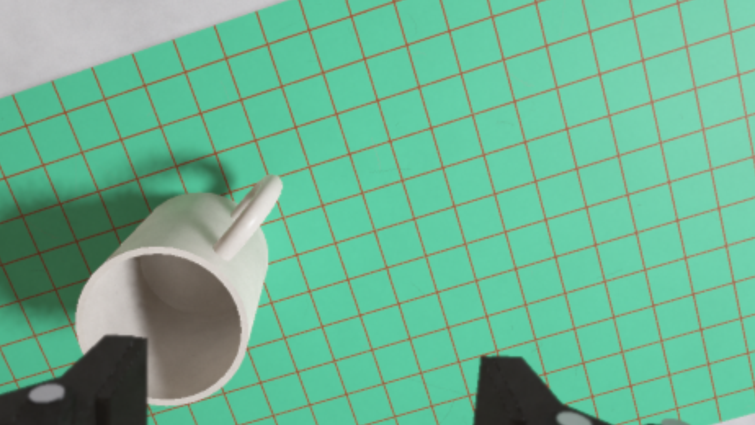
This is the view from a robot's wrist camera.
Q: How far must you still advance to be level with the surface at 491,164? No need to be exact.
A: 236 millimeters
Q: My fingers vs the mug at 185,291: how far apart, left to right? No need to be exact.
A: Left: 79 millimeters
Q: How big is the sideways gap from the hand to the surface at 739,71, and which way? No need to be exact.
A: Right: 218 millimeters
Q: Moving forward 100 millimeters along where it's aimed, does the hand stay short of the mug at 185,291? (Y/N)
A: Y
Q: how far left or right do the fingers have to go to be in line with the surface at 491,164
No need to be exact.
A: Right: 91 millimeters
